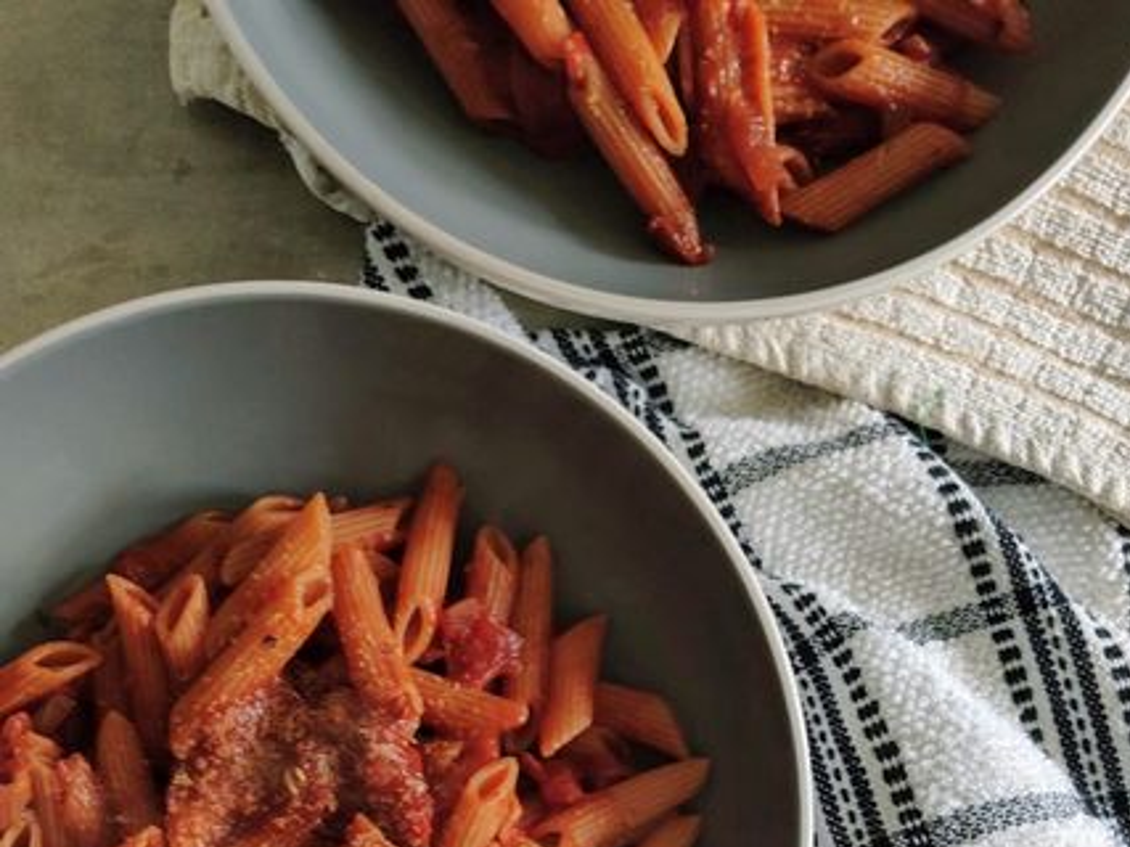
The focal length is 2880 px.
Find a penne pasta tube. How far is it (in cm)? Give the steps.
Pixel: (633, 154)
Edges: (567, 41), (699, 263)
Size in the image = √((699 − 567)² + (263 − 41)²) = 258 px
Real size ≈ 5.3 cm
Depth = focal length × real size ÷ size in the image = 2880 × 5.3 ÷ 258 = 59.2 cm
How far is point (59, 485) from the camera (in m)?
0.59
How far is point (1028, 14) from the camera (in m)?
0.61
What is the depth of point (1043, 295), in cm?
64.0
